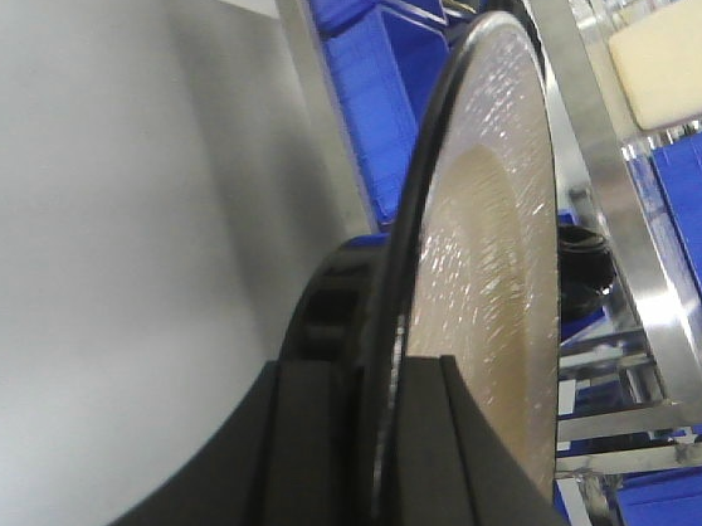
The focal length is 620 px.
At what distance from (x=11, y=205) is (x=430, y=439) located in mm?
1217

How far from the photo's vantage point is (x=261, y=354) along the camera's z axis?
153.6cm

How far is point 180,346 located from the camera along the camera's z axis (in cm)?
133.9

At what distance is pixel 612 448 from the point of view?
1.122 m

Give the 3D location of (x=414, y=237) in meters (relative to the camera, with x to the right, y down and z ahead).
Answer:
(0.011, -0.004, 0.102)

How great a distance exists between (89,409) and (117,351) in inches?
4.79

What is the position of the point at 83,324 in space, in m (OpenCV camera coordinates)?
(-0.498, 0.114, 1.173)

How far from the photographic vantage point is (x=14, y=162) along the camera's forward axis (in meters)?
1.155

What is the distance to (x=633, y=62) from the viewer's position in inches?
53.70

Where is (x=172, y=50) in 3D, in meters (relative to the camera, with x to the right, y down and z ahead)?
(-0.452, -0.540, 1.580)

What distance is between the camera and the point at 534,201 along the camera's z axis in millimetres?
227

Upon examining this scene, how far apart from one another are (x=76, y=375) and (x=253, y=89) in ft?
3.271

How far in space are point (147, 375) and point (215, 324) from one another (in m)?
0.222

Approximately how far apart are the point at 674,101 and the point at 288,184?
3.310 ft

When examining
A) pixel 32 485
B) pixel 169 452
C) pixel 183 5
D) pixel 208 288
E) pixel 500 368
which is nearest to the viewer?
pixel 500 368

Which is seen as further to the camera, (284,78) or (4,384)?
(284,78)

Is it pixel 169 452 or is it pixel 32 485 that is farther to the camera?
pixel 169 452

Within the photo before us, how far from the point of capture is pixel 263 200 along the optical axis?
1697 millimetres

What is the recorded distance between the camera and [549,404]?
10.15 inches

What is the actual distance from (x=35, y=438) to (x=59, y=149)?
21.76 inches

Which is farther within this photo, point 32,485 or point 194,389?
point 194,389

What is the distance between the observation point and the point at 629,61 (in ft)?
4.490

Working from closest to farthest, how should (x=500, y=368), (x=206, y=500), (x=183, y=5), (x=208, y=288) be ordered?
1. (x=206, y=500)
2. (x=500, y=368)
3. (x=208, y=288)
4. (x=183, y=5)
